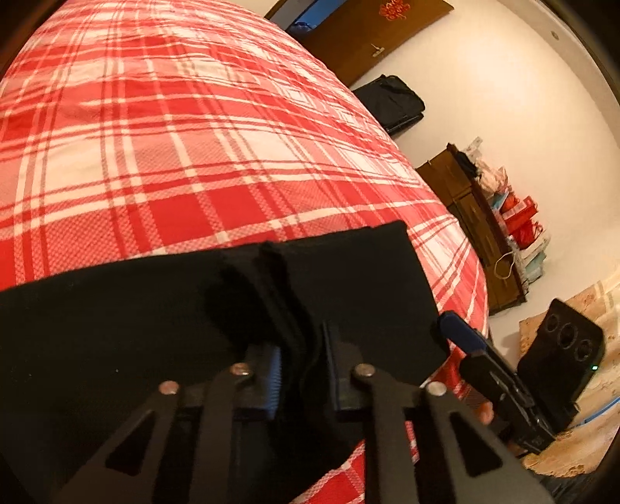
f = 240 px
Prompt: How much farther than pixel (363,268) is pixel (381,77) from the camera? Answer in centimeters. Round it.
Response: ~155 cm

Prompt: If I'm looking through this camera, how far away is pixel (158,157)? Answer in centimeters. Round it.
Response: ~13 cm

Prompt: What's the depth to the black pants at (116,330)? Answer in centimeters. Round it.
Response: ~8 cm

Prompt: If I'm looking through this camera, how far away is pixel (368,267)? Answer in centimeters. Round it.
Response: ~15 cm

